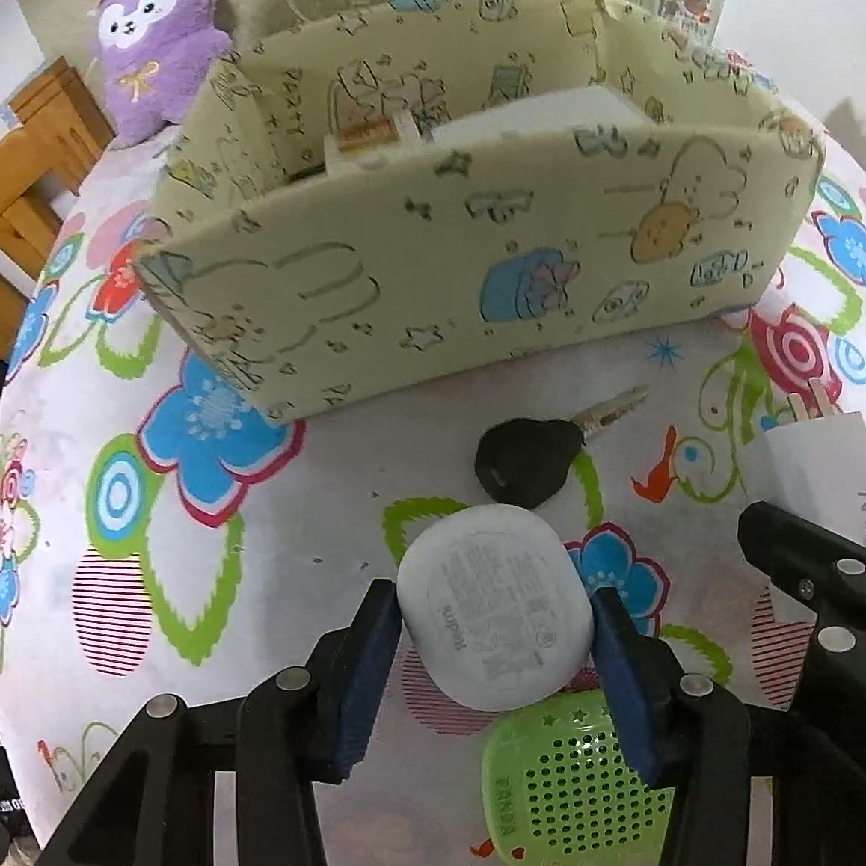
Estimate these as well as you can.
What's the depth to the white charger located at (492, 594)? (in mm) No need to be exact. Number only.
106
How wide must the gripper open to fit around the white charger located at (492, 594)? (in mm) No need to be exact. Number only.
43
